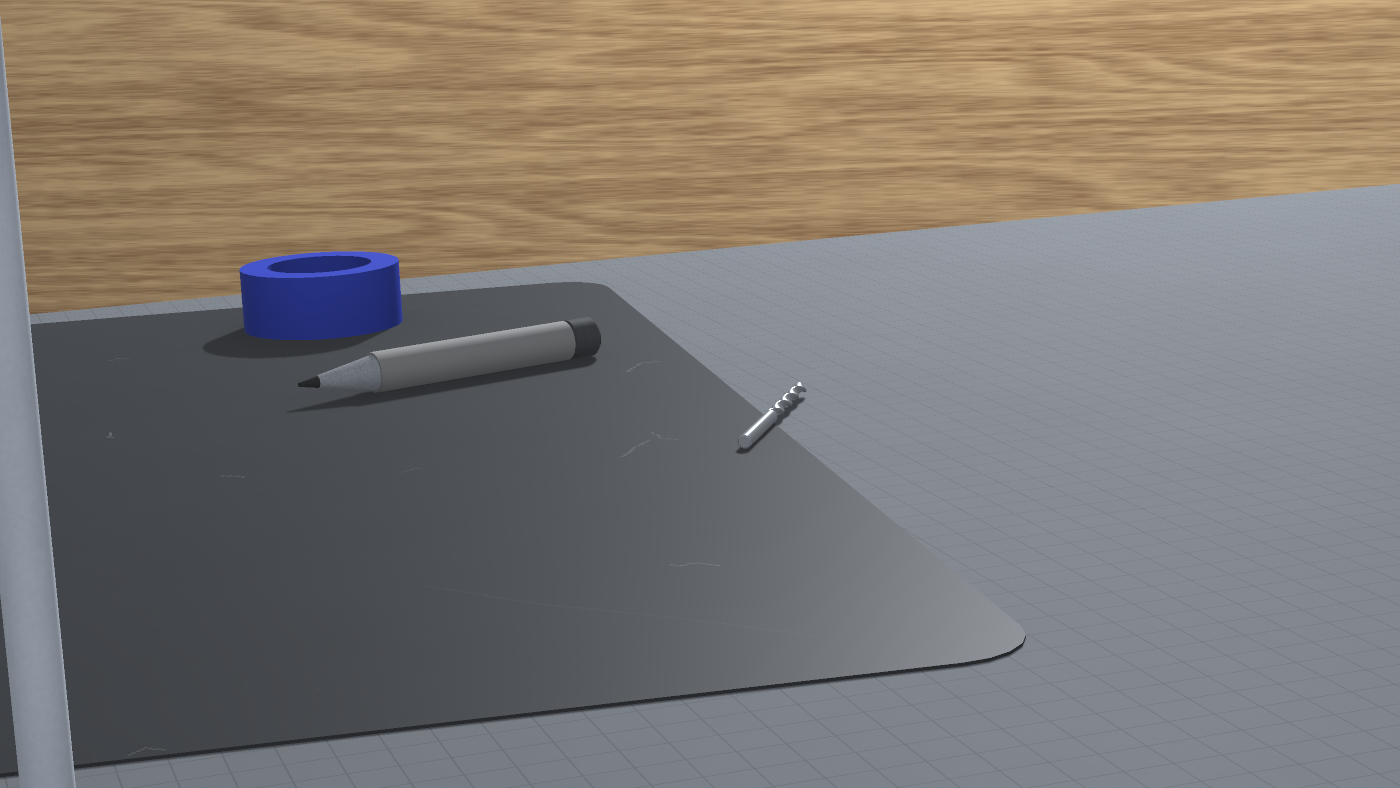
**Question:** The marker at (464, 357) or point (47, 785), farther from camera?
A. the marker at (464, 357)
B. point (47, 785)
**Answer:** A. the marker at (464, 357)

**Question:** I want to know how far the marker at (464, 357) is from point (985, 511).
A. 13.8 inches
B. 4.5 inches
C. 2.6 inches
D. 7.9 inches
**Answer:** D. 7.9 inches

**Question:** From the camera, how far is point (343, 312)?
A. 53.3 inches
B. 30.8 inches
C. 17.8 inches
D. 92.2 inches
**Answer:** B. 30.8 inches

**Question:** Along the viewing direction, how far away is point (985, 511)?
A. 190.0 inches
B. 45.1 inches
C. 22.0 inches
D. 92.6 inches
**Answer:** C. 22.0 inches

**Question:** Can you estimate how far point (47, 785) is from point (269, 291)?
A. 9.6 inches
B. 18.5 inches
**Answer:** B. 18.5 inches

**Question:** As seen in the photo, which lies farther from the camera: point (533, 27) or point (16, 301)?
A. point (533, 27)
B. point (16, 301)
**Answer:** A. point (533, 27)

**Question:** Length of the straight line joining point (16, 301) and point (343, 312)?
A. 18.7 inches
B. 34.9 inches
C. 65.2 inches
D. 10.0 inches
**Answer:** A. 18.7 inches

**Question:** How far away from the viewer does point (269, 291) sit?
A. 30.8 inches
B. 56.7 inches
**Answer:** A. 30.8 inches

